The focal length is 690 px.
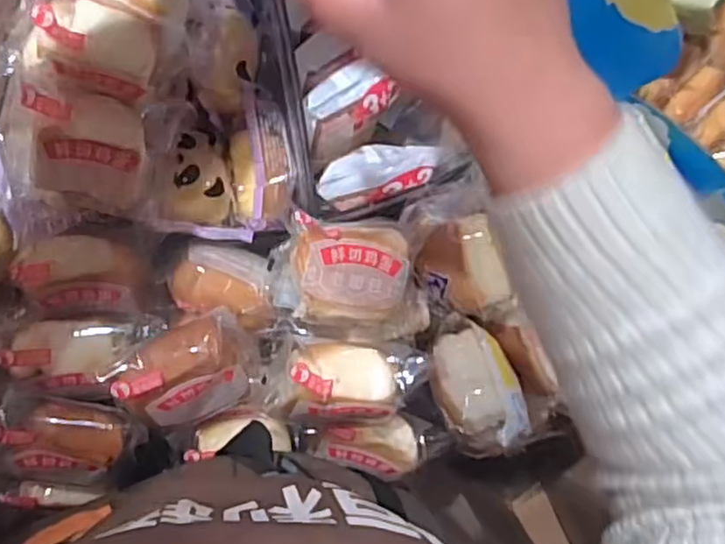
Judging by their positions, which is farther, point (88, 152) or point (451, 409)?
point (451, 409)

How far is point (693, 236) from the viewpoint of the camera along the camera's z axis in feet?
1.009

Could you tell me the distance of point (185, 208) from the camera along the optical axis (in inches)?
21.34

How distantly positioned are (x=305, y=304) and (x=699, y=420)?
277 millimetres

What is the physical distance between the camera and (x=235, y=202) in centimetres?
56.4

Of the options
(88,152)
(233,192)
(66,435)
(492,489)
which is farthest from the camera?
(492,489)

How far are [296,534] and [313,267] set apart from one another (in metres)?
0.225

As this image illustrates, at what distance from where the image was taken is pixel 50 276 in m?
0.504

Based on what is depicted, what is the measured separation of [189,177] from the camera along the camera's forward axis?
1.720 ft

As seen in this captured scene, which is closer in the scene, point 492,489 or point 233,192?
point 233,192

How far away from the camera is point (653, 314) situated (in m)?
0.305

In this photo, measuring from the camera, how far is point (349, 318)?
1.723 ft

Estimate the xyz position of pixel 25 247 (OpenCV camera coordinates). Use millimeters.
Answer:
(-253, -19, 500)

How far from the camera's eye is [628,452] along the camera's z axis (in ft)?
1.119

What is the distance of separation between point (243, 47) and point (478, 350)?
305mm

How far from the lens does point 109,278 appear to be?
51.5 cm

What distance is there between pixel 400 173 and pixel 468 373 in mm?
170

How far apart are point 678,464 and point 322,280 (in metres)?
0.259

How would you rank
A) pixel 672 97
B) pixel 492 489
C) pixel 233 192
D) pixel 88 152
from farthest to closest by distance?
pixel 492 489 → pixel 672 97 → pixel 233 192 → pixel 88 152

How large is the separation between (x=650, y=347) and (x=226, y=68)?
374 millimetres

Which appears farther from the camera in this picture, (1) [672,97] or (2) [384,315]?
(1) [672,97]

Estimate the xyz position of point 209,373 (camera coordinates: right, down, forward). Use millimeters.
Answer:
(-113, 75, 504)

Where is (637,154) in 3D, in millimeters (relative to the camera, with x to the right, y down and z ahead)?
(111, -48, 295)
